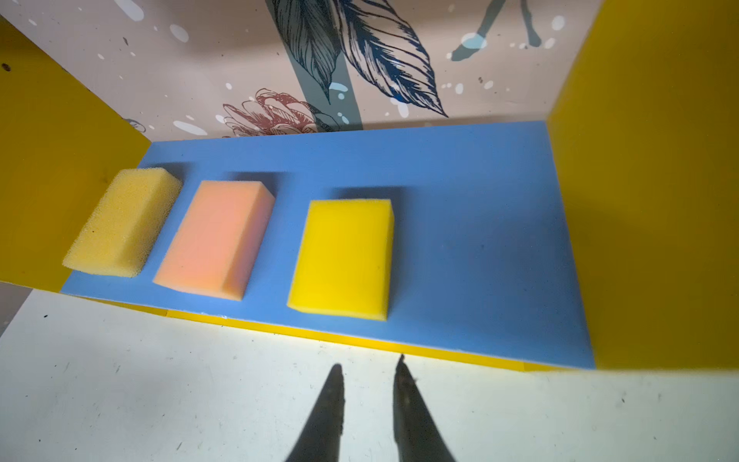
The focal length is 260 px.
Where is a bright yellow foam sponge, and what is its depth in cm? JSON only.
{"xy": [342, 270], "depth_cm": 19.0}
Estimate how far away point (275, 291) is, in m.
0.227
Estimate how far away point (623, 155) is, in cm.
14.5
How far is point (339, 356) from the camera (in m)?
0.330
